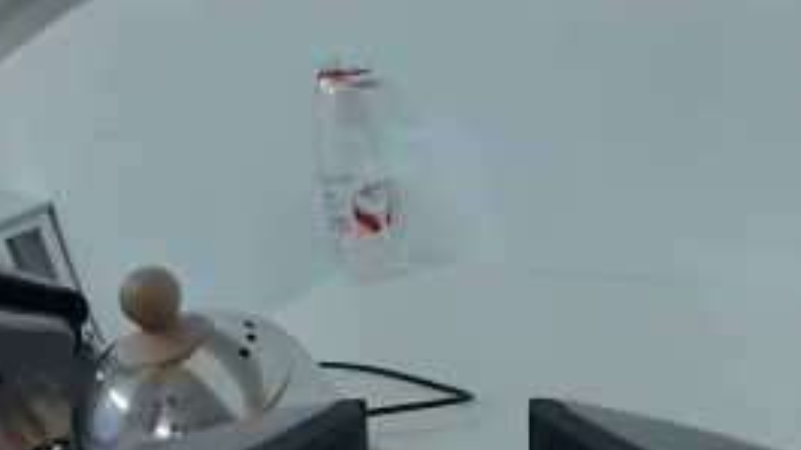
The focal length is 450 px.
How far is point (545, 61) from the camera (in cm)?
49.5
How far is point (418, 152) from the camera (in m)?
0.609
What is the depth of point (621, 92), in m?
0.470
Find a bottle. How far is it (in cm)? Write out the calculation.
Location: (358, 209)
Opposite edges: (337, 66), (372, 277)
Apparent size = √((372 − 337)² + (277 − 66)²) = 214 px
True size ≈ 29.2 cm
Depth = focal length × true size ÷ apparent size = 450 × 29.2 ÷ 214 = 61.4 cm
